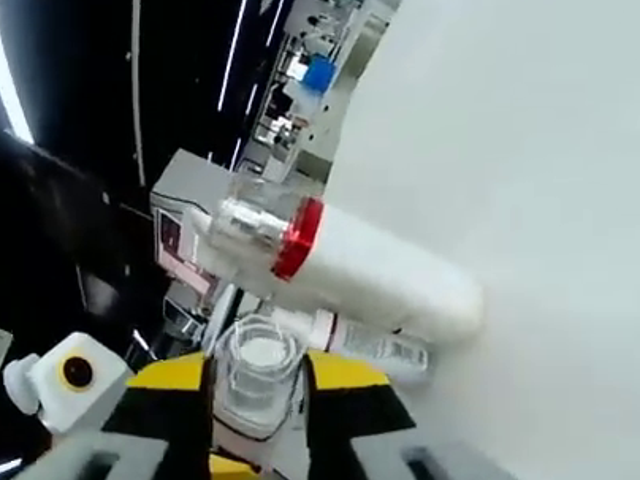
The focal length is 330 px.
| lens-to-red-collared tube at pixel (352, 263) distance | 16 cm. |
| the surface at (80, 214) observed depth | 66 cm. |
| depth at the surface at (178, 380) | 8 cm. |
| farther from camera (the surface at (137, 92) vs the surface at (487, 24)) | The surface at (137, 92). |
| camera-nearest of the surface at (361, 395) and the surface at (401, 59) | The surface at (361, 395). |
| lens-to-surface at (247, 83) distance | 525 cm. |
| the surface at (178, 380) to the red-collared tube at pixel (352, 263) straight line | 10 cm. |
